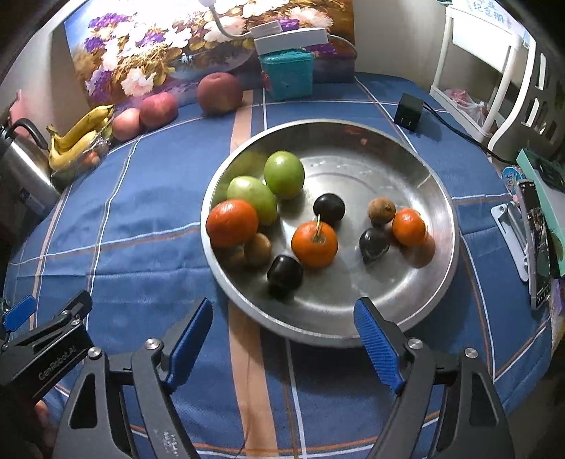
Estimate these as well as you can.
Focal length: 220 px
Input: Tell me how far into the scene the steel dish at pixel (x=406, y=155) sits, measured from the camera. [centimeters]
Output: 19.0 centimeters
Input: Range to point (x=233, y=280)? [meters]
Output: 0.152 meters
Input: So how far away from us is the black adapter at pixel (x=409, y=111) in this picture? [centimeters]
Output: 22.7 centimeters
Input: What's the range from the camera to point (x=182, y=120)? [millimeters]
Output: 304 millimeters
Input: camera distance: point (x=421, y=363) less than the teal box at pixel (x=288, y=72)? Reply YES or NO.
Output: YES
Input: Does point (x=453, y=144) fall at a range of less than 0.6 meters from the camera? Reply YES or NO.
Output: YES
